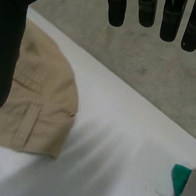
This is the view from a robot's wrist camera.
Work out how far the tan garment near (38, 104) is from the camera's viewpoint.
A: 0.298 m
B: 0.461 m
A

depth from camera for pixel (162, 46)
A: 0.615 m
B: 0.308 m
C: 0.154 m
A

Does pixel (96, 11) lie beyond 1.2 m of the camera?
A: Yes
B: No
B

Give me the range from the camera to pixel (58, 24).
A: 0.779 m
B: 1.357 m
A

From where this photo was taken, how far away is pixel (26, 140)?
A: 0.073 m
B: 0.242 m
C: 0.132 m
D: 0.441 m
B

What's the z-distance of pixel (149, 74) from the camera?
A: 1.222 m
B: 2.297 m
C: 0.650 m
C

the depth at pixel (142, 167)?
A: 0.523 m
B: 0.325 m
B

